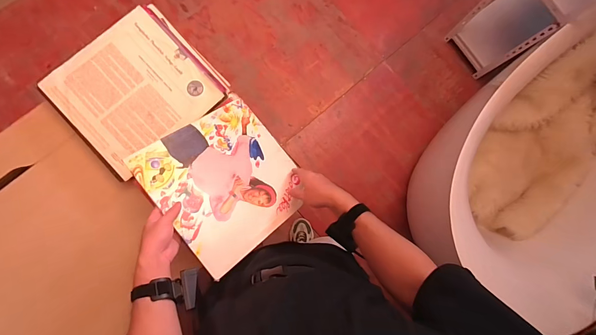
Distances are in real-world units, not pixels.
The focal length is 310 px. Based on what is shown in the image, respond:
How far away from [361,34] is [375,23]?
10.4cm

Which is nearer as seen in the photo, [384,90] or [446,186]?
[446,186]

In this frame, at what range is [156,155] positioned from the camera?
0.657 meters

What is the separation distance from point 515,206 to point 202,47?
5.626 feet

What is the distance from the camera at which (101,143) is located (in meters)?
0.734

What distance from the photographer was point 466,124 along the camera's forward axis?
114.3cm

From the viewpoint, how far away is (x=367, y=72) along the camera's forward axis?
65.78 inches

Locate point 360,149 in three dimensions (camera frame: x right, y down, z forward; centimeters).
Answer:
(33.8, -9.7, 164.3)

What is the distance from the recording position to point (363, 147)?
164.5 centimetres

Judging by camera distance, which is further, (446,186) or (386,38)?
(386,38)

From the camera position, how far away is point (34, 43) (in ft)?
5.131

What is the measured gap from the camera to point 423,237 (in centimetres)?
120.0

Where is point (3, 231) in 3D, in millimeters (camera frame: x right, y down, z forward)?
(-707, 153, 733)

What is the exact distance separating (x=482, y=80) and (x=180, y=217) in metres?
1.707

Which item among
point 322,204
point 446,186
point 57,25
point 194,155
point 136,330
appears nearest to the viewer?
point 136,330

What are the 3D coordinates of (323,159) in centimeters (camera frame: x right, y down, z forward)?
(13.8, -4.0, 162.7)

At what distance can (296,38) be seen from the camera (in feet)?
5.460

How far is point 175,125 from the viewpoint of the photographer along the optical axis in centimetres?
74.8

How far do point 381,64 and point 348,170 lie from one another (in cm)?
61.4

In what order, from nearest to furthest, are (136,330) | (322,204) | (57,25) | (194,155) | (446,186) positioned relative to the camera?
(136,330) → (322,204) → (194,155) → (446,186) → (57,25)

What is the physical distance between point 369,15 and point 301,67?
1.547 feet

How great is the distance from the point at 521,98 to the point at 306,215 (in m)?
1.157

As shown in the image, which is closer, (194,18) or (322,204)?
(322,204)
